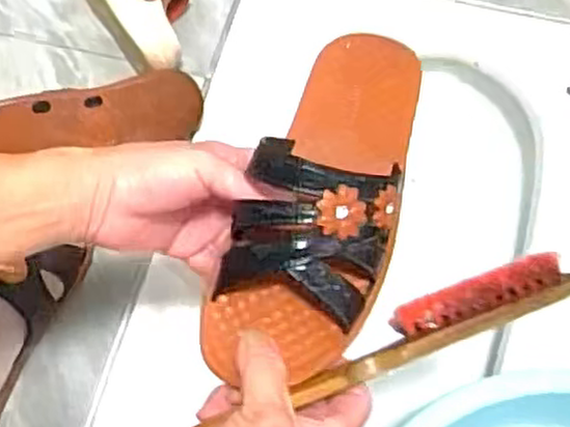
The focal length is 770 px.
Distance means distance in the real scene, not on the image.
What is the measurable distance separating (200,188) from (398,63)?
15.3 centimetres

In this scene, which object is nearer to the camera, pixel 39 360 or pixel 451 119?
pixel 39 360

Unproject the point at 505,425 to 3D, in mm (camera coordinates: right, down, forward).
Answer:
(163, 158, 578)

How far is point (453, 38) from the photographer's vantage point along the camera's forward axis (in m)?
0.778

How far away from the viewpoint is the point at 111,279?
68.8cm

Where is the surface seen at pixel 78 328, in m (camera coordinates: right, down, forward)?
(-0.181, 0.101, 0.665)

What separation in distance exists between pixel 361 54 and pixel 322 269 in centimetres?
16.1

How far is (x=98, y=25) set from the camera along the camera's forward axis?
78.4 centimetres

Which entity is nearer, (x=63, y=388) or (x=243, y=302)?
(x=243, y=302)

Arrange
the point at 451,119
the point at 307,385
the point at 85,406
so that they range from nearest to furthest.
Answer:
the point at 307,385 < the point at 85,406 < the point at 451,119

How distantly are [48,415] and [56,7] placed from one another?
1.353 ft

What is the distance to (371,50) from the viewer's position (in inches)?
19.01

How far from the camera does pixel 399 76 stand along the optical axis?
1.552 ft

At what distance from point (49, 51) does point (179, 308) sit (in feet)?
1.005

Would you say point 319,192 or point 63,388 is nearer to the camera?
point 319,192

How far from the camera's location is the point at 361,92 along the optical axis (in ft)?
1.544

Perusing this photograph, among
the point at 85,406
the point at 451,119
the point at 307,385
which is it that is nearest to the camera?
the point at 307,385

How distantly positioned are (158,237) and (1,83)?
0.410 m

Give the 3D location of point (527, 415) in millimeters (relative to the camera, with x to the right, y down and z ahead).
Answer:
(180, 150, 579)

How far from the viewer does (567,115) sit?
737 mm

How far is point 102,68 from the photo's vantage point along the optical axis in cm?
76.4

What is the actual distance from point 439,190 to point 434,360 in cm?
22.5

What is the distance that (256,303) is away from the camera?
41.7 centimetres
